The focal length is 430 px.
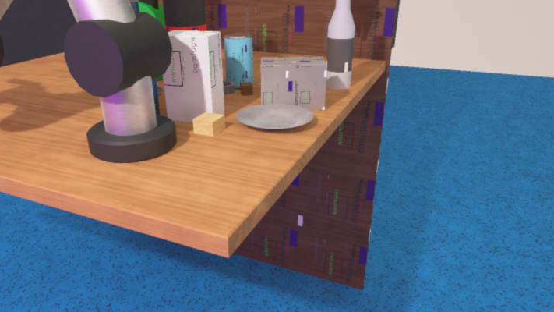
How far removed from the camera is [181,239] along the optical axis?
0.500 meters

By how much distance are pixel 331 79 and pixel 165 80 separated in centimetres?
40.6

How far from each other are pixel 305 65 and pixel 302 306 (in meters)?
1.034

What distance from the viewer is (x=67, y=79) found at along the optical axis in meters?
1.110

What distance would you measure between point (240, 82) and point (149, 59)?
0.397 m

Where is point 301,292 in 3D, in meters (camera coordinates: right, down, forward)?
(0.095, 0.524, 1.635)

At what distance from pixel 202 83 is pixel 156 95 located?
0.390 feet

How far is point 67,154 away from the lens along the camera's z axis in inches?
26.51

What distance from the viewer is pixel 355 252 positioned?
5.248 ft

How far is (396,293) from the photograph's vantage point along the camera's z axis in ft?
5.384

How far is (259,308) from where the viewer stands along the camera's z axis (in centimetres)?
155.6

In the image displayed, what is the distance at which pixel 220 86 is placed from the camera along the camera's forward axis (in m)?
0.810

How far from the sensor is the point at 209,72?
75.6 centimetres

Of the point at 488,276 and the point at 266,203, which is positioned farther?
the point at 488,276

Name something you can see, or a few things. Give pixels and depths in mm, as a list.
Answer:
- block (209, 124): 737 mm
- bottle (340, 40): 970 mm
- box (194, 76): 766 mm

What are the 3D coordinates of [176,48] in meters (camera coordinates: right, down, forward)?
(-0.179, -0.190, 0.753)
